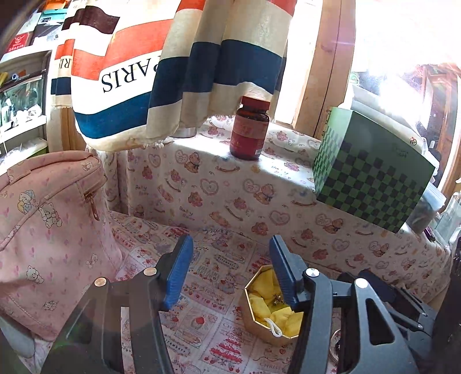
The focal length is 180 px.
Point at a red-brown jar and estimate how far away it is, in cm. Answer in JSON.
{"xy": [252, 120], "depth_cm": 25.5}
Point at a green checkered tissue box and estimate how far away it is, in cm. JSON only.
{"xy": [368, 174], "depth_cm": 17.8}
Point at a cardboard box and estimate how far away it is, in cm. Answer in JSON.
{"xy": [253, 326], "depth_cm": 16.7}
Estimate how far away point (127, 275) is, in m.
0.214
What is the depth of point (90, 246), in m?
0.151
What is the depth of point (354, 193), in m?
0.199
